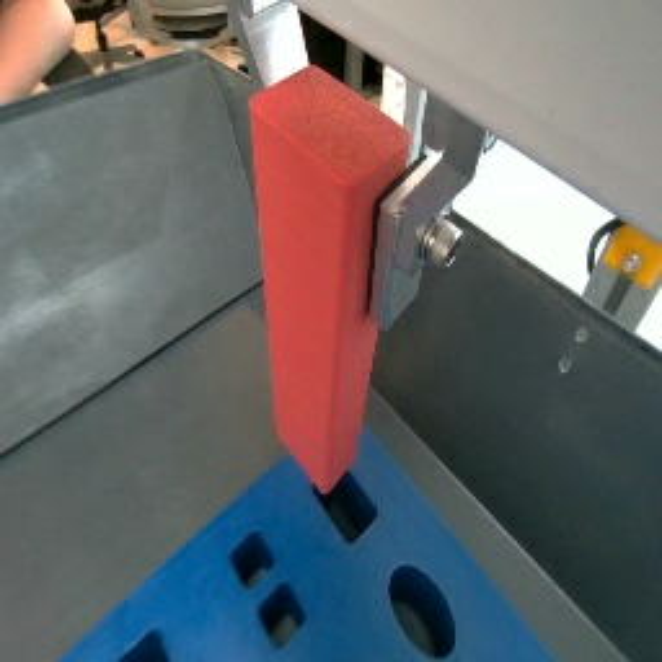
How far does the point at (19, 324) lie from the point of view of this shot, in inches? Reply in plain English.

Measured from the camera, the point at (19, 324) is 14.2 inches away.

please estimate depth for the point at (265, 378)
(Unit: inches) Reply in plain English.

The camera is separated from the point at (265, 378) by 15.9 inches.

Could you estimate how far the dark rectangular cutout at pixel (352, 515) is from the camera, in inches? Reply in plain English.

The range from the camera to the dark rectangular cutout at pixel (352, 515) is 12.6 inches.

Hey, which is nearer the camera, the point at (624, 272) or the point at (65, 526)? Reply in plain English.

In the depth comparison of the point at (624, 272) and the point at (65, 526), the closer one is the point at (624, 272).

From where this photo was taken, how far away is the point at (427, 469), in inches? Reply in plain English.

The camera sees the point at (427, 469) at a depth of 14.0 inches.

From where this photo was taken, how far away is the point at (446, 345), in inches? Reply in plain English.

From the viewpoint of this photo, the point at (446, 345) is 13.2 inches away.

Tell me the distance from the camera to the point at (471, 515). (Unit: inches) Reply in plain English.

The estimated depth of the point at (471, 515) from the camera is 13.1 inches.

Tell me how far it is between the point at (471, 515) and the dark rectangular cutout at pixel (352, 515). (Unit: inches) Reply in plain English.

In the real scene, the point at (471, 515) and the dark rectangular cutout at pixel (352, 515) are separated by 4.0 inches, point to point.

